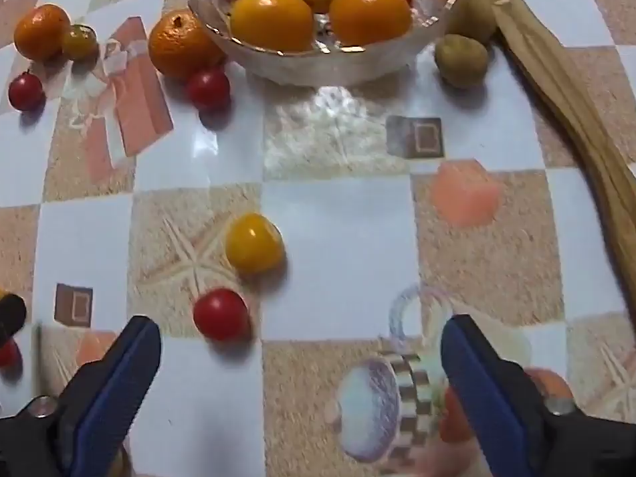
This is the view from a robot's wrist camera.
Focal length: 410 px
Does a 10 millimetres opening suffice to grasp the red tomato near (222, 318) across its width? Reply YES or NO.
NO.
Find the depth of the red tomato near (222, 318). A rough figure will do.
146 millimetres.
